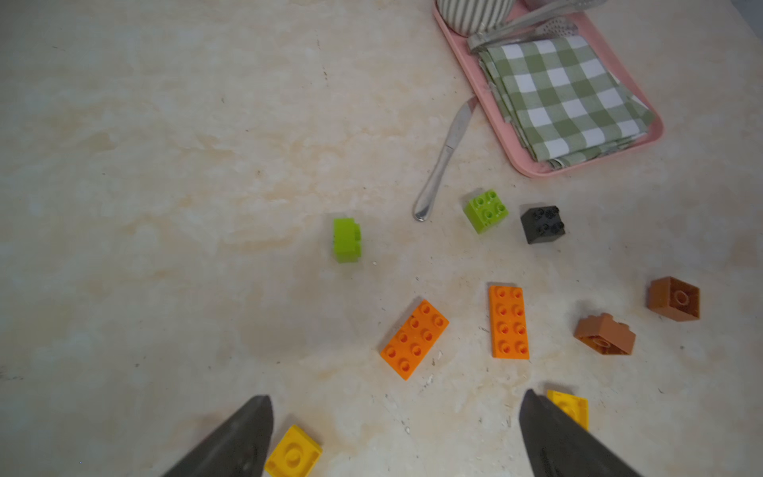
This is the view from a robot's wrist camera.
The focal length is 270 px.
If you edit the photo so the orange brick at (406, 350) and the brown lego brick at (674, 297) trade places, would the orange brick at (406, 350) then be on the right or left of the brown lego brick at (674, 297)? right
If the knife at (422, 207) tows the yellow brick at (295, 456) behind it, which way is the pair heading in the image, right or left? right
Scanning the image right to left, which of the knife at (422, 207) or the brown lego brick at (674, 297) would the arm reach last? the knife
